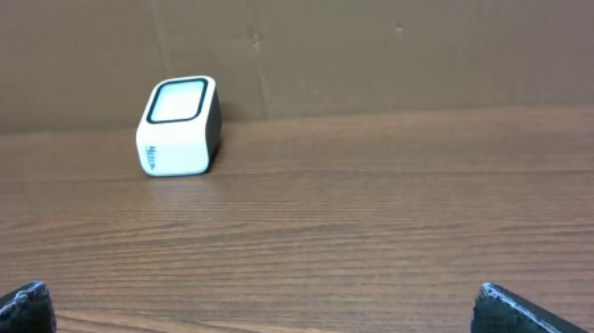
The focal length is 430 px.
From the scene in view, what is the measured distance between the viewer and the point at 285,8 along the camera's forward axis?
571 mm

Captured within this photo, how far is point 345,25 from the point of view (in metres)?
0.570

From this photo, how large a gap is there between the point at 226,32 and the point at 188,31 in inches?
2.31

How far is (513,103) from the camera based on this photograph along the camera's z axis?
0.588m

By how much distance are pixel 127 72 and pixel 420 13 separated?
440mm

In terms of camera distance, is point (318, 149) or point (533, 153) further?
point (318, 149)

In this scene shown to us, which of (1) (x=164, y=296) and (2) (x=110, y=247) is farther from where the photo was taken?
(2) (x=110, y=247)

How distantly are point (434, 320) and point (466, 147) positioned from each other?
26.0 centimetres

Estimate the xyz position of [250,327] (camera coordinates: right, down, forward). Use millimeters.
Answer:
(-34, 116, 314)

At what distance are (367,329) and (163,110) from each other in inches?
14.39

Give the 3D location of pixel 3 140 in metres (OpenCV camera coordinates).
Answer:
(-0.519, -0.045, 0.713)

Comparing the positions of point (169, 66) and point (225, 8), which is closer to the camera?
point (225, 8)

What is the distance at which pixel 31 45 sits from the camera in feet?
2.172

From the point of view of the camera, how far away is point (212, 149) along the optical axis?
539 mm

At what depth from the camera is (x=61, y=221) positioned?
465 mm

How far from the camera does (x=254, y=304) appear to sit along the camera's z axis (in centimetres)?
33.2

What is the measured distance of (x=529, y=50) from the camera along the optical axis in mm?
552
